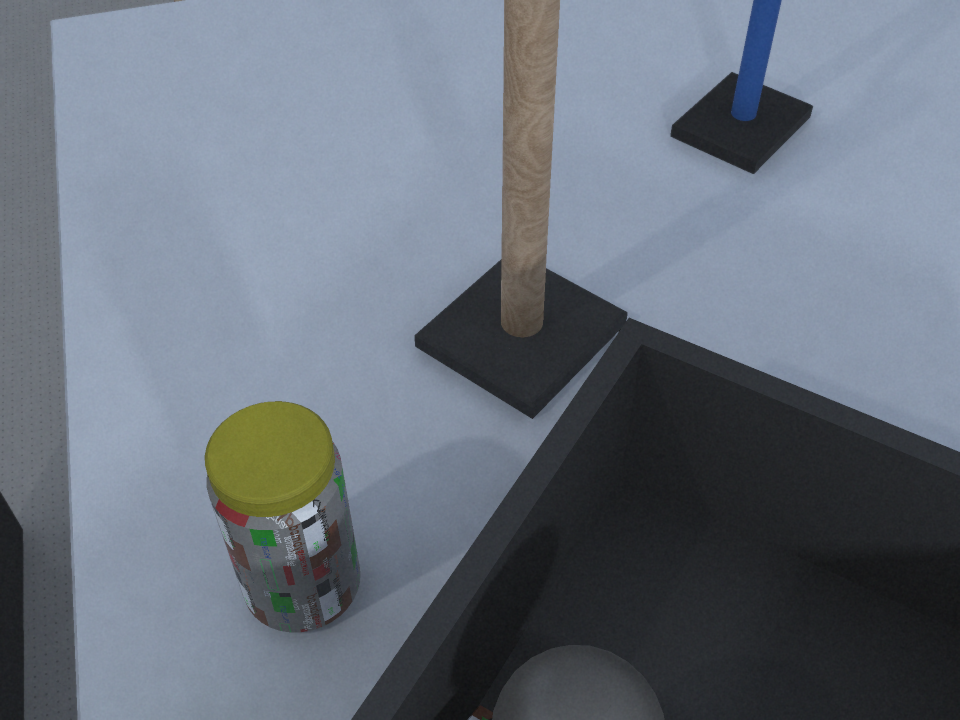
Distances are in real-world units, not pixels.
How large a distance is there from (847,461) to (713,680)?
133 millimetres

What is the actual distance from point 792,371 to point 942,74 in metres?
0.38

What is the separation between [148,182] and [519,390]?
35.4cm

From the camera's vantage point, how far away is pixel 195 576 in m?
0.61

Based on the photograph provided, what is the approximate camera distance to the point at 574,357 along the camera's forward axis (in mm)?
700

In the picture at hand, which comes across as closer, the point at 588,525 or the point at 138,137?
the point at 588,525

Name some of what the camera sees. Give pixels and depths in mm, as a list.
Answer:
- jar (284,514): 510 mm

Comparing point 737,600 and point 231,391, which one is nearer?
point 737,600

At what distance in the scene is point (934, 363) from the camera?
0.71 meters

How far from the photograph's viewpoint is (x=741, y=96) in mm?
846

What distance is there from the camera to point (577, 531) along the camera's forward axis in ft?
1.99

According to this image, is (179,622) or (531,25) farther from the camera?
(179,622)

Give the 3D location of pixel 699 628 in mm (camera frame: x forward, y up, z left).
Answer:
(589, -144, -118)

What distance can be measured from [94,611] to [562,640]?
25.6cm

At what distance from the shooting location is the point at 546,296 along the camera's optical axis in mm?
736

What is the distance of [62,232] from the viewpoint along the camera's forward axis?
0.80 metres

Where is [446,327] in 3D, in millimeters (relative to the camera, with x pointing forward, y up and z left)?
(718, 21, 22)

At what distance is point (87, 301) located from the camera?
0.76 meters
